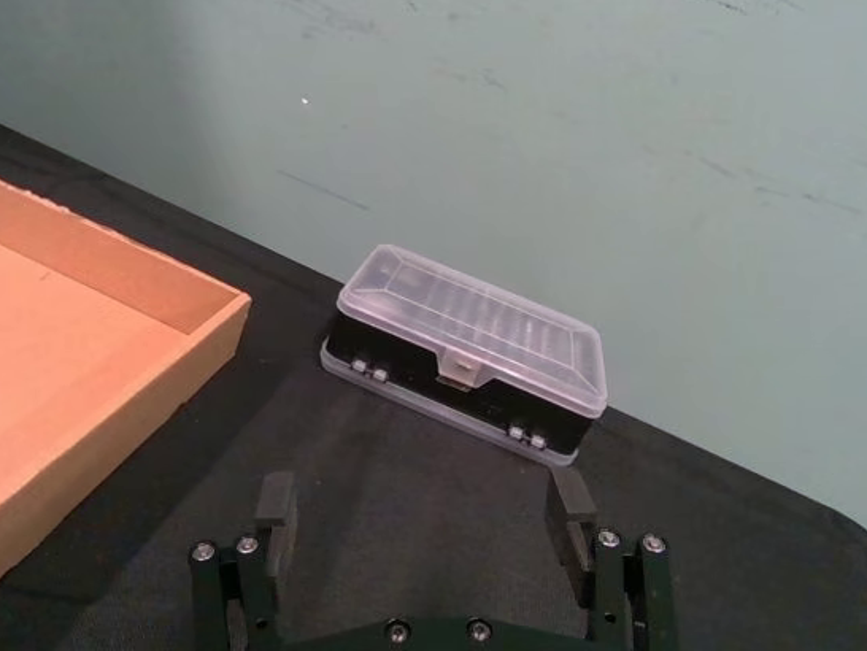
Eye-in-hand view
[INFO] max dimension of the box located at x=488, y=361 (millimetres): 151
